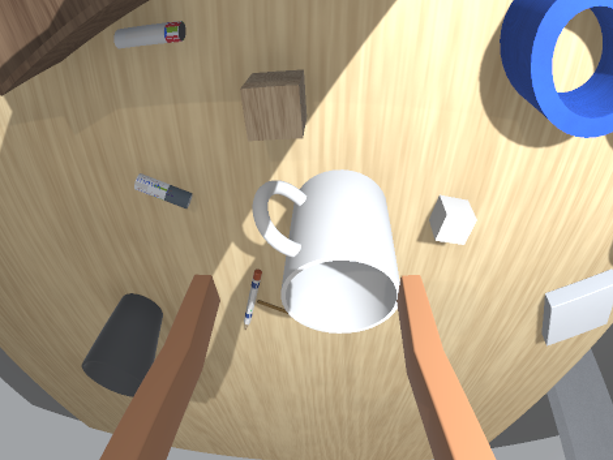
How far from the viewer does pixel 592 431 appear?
35.62 inches

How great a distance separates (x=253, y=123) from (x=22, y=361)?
819 millimetres

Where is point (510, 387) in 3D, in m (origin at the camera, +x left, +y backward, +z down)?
(-0.351, -0.523, 0.276)

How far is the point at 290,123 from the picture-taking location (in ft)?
0.715

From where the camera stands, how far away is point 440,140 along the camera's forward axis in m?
0.254

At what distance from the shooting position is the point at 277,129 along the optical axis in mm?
221

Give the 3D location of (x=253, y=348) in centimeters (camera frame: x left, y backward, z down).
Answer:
(7.0, -45.5, 15.4)

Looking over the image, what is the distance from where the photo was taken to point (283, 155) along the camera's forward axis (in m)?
0.273

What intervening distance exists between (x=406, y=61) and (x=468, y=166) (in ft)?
0.326

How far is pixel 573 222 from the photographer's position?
0.951ft

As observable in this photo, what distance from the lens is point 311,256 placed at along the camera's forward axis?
0.213m

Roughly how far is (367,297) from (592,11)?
0.909 feet

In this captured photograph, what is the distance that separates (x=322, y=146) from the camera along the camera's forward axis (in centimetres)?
26.6

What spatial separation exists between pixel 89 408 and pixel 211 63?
91.5 centimetres
